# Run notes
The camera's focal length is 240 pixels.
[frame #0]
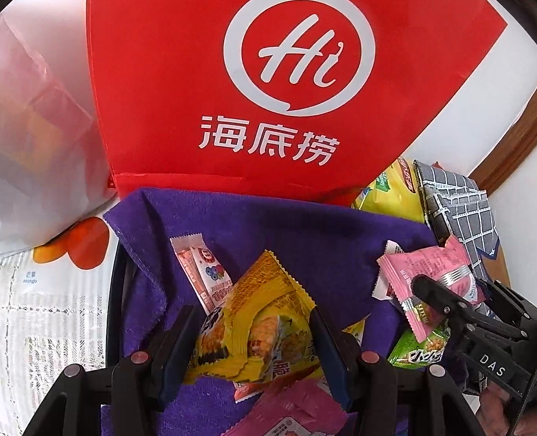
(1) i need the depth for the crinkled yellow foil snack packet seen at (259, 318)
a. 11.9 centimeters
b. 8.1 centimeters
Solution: b. 8.1 centimeters
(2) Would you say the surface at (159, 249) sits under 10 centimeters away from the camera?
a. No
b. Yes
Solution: a. No
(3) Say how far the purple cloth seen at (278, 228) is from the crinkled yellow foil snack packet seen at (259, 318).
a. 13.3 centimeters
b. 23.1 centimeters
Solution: a. 13.3 centimeters
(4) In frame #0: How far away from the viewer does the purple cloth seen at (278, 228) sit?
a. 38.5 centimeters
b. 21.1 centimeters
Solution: b. 21.1 centimeters
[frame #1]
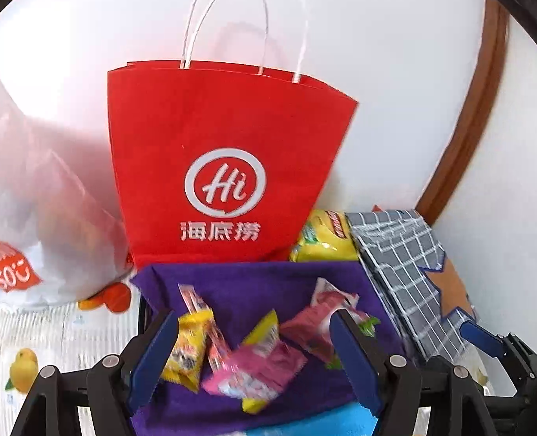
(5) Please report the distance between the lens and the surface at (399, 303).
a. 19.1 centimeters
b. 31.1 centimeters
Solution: b. 31.1 centimeters
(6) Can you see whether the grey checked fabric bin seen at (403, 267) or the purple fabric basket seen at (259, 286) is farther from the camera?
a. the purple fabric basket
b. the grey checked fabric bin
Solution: b. the grey checked fabric bin
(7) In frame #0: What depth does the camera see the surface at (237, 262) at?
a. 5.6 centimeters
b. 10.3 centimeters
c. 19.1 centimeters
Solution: c. 19.1 centimeters
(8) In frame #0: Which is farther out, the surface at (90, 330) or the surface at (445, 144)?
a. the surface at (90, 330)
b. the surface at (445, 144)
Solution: b. the surface at (445, 144)
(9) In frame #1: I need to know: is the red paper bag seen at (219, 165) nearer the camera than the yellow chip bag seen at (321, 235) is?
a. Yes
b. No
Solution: a. Yes
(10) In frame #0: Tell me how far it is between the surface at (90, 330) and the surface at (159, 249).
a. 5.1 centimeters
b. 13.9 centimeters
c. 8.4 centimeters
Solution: c. 8.4 centimeters
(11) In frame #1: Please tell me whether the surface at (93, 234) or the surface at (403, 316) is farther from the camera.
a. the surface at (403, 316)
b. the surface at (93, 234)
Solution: a. the surface at (403, 316)
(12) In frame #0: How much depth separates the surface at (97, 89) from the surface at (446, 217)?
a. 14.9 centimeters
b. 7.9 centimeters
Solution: a. 14.9 centimeters
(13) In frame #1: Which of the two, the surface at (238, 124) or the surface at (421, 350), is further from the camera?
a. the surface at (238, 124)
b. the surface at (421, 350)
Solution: b. the surface at (421, 350)
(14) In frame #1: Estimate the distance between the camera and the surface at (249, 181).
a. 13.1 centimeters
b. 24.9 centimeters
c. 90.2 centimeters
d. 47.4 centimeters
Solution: b. 24.9 centimeters
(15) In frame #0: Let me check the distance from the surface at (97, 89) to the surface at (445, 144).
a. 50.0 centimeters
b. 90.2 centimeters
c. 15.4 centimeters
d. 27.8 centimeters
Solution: a. 50.0 centimeters
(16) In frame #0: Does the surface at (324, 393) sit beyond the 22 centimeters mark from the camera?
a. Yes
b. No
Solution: b. No
